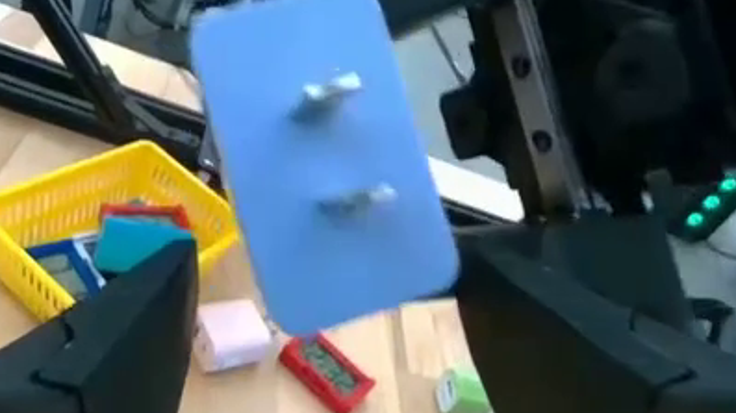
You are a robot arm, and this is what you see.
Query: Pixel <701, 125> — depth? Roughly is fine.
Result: The camera is 153 millimeters from pixel <701, 125>.
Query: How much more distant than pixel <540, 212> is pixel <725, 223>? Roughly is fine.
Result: Roughly 3481 millimeters.
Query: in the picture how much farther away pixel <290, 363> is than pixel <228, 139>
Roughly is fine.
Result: My estimate is 347 millimeters.
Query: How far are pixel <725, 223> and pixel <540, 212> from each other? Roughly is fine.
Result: Around 3967 millimeters.
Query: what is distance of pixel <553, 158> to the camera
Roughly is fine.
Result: Roughly 163 millimeters.
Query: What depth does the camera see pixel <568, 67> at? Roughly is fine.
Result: About 162 millimeters.
